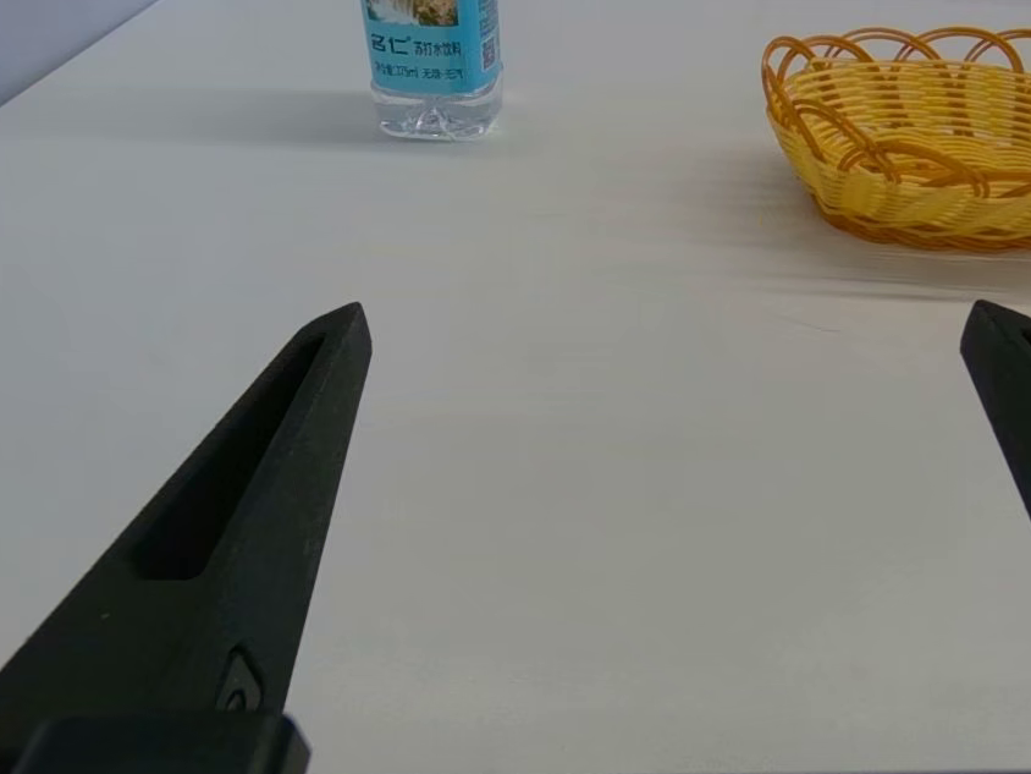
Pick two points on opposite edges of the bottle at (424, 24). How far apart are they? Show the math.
Physical size ≈ 5.8 cm
Edges: (366, 27), (497, 21)
Apparent size = sqrt((497 - 366)^2 + (27 - 21)^2) = 131 px
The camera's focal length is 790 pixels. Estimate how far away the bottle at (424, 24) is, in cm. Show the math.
Depth = focal length * physical size / apparent size = 790 * 5.8 / 131 = 35.0 cm
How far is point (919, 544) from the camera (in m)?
0.211
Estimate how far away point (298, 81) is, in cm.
42.7
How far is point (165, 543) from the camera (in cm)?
7.7
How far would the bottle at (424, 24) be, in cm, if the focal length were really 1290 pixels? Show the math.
Depth = focal length * physical size / apparent size = 1290 * 5.8 / 131 = 57.1 cm
